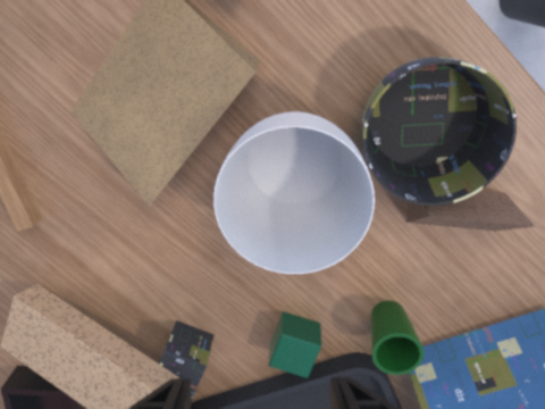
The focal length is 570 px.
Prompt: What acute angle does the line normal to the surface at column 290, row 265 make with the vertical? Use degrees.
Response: 89°.

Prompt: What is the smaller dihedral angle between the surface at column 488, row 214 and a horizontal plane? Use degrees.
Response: 90°.

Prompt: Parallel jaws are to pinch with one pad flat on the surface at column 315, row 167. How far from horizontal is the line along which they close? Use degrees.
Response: 90°.

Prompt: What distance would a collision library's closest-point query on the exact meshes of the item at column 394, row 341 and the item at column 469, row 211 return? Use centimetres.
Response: 9 cm.

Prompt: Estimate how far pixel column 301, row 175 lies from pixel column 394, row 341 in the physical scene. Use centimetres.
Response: 19 cm.

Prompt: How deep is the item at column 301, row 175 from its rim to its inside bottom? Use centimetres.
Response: 10 cm.

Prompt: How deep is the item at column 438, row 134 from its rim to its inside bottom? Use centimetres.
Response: 6 cm.

